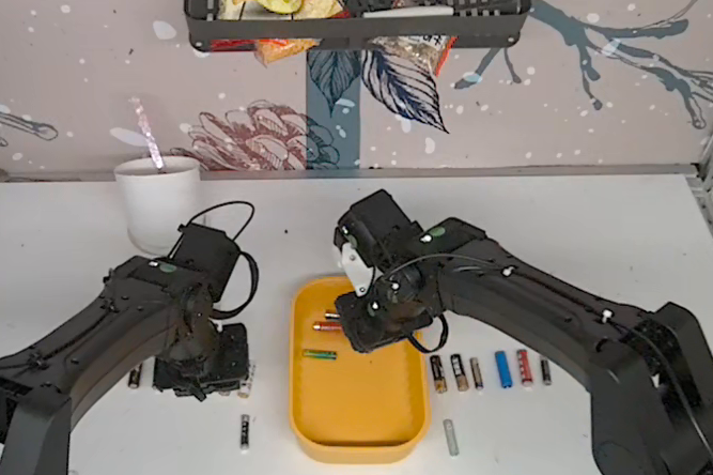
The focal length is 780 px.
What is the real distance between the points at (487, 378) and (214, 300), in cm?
40.2
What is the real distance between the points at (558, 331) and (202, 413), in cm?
51.9
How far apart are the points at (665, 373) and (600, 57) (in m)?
0.68
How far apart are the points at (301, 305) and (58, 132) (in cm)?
51.6
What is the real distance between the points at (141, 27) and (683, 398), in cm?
83.9
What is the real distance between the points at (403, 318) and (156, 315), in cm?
29.3
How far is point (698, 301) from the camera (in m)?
1.08
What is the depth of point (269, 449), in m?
0.94
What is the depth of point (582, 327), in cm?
58.7
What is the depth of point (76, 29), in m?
1.10
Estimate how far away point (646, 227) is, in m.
1.19
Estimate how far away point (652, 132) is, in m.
1.24
